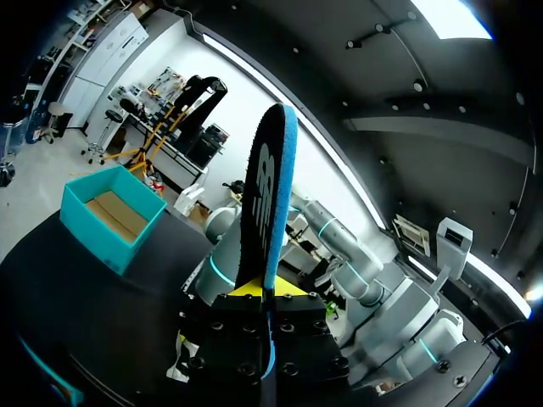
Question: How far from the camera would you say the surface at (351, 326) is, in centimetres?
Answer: 63 cm.

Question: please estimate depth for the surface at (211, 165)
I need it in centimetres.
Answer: 297 cm.

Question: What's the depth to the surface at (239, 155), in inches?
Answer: 119 in.

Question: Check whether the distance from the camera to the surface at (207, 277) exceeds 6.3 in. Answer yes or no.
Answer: Yes.

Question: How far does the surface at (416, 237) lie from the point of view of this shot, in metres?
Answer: 2.78 m.

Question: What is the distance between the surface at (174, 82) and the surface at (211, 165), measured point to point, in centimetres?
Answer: 179 cm.

